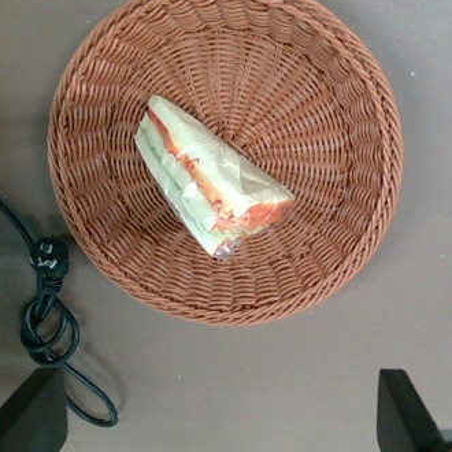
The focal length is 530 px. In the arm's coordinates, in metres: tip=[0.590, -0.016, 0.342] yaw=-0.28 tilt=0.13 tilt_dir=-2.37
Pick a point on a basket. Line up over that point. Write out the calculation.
Basket: at (244, 52)
Where the gripper would land: (270, 177)
Offset right in the picture ~ -0.024 m
Offset up in the picture ~ 0.097 m
Picture right, in the arm's axes = (cos(yaw), sin(yaw)) = (cos(-0.28), sin(-0.28)) = (0.961, -0.276)
Picture up, in the arm's axes = (-sin(yaw), cos(yaw)) = (0.276, 0.961)
Move = offset right * picture right + offset up * picture up = -0.024 * (0.961, -0.276) + 0.097 * (0.276, 0.961) = (0.004, 0.100) m
New position = tip + move = (0.590, -0.016) + (0.004, 0.100) = (0.594, 0.084) m
Length of the move = sqrt(0.004**2 + 0.100**2) = 0.100 m
Lined up to begin with (within 0.02 m)? 0.100 >= 0.02, so no
